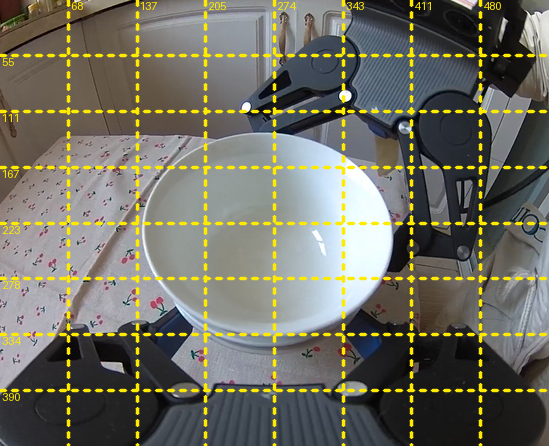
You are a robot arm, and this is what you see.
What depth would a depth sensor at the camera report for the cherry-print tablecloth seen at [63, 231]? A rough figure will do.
0.27 meters
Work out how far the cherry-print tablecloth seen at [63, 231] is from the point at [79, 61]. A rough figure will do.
0.70 meters
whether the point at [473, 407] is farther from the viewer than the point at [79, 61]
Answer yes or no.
No
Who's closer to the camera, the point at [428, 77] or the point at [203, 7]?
The point at [428, 77]
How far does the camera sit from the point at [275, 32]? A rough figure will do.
0.56 meters
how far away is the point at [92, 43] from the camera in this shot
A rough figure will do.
0.60 meters
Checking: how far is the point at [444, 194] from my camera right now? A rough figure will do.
0.78 meters
